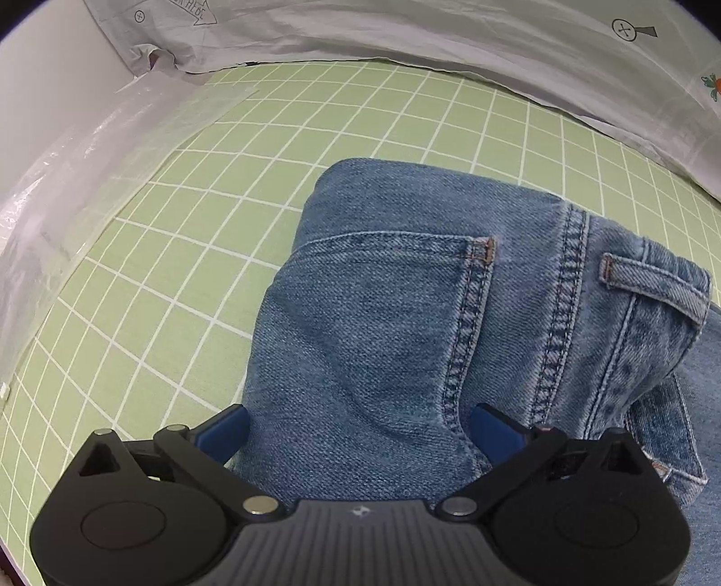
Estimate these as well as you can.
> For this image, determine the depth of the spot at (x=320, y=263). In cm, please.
13.9
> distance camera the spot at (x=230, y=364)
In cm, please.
18.2
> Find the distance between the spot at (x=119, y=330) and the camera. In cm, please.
19.8
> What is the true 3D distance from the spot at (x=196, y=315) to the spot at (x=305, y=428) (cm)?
12.1
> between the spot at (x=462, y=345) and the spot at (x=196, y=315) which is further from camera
spot at (x=196, y=315)
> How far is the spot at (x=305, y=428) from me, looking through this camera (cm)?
11.9
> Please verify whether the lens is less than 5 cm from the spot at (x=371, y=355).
No.
